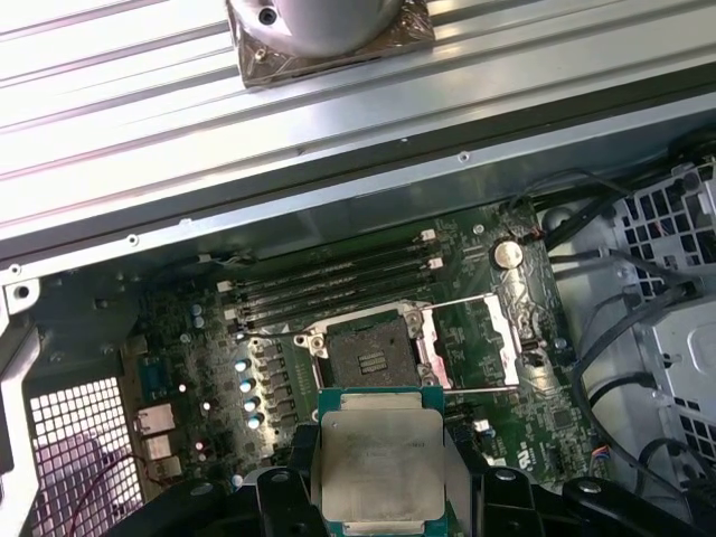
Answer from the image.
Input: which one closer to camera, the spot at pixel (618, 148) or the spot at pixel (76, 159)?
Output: the spot at pixel (618, 148)
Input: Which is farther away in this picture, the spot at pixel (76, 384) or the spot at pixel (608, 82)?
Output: the spot at pixel (608, 82)
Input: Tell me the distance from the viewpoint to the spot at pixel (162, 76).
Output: around 36.3 cm
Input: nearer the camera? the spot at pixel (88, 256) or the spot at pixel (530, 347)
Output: the spot at pixel (88, 256)
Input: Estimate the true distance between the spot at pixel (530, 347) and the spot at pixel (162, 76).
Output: around 35.7 cm
